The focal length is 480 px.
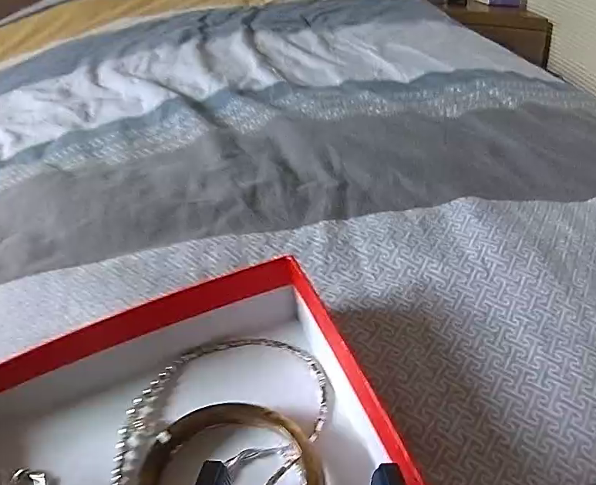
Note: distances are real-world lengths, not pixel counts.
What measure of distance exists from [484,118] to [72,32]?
1076mm

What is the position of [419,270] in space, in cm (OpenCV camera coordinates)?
(6.3, 1.3, 24.2)

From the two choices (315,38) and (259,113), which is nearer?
(259,113)

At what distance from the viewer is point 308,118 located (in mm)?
399

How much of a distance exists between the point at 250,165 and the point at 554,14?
149.4cm

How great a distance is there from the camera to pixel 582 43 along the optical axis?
1.20 meters

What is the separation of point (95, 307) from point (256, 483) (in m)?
0.14

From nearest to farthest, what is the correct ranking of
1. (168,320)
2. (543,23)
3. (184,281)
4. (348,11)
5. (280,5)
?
(168,320)
(184,281)
(348,11)
(280,5)
(543,23)

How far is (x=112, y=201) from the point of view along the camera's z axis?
330 millimetres

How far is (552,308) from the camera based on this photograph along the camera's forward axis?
0.21 meters

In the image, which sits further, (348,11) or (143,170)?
(348,11)

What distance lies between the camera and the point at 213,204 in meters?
0.30

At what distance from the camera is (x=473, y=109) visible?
1.343 feet

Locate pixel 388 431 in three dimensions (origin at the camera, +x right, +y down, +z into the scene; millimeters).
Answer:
(29, 60, 142)

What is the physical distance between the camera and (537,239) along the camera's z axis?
250mm

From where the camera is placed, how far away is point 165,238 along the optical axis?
0.28 meters

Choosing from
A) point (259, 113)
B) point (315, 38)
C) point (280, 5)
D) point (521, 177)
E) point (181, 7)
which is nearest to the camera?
point (521, 177)

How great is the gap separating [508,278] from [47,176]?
382 mm

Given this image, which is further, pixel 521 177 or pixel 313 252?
pixel 521 177

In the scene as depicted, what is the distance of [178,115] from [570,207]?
13.80 inches

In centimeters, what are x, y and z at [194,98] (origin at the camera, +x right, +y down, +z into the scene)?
(-10.6, -15.5, 47.8)

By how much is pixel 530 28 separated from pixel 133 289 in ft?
5.16

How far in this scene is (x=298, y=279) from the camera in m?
0.20
